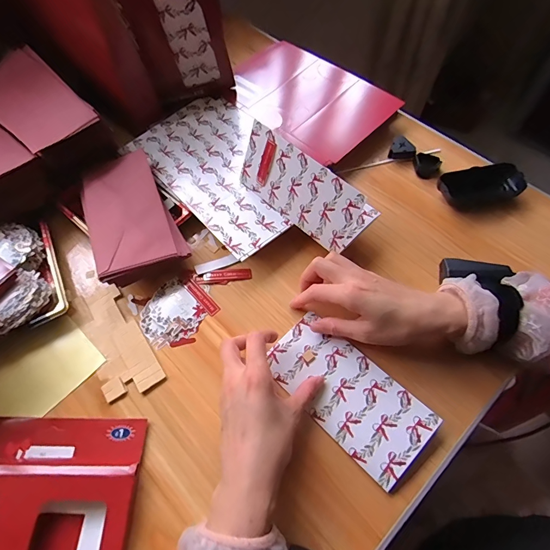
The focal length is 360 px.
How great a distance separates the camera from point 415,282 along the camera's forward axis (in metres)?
0.442

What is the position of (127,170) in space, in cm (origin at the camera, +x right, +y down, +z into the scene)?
(-20.0, -14.2, 48.9)

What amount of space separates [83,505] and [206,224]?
1.035 feet

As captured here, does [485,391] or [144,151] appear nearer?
[485,391]

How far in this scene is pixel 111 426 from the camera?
366 millimetres

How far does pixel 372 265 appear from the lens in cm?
45.8

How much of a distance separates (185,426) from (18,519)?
159 millimetres

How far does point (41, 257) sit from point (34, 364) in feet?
0.437

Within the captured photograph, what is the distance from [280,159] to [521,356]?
332 mm

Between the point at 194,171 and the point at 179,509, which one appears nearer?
the point at 179,509

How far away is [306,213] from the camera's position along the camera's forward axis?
435 millimetres

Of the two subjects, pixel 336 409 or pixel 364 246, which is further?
pixel 364 246

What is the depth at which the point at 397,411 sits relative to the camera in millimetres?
359

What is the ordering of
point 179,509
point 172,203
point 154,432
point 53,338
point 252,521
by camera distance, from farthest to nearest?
point 172,203
point 53,338
point 154,432
point 179,509
point 252,521

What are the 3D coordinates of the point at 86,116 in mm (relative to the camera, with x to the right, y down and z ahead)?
(-245, -206, 470)

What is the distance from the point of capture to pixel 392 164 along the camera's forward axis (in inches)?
21.20

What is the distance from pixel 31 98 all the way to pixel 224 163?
270 millimetres

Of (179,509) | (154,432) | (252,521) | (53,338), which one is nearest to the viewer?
(252,521)

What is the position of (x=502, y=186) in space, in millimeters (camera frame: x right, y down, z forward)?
(315, -122, 500)

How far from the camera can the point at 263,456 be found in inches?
11.42

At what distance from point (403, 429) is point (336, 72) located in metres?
0.553

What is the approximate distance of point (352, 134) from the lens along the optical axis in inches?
25.61

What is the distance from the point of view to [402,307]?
352 mm
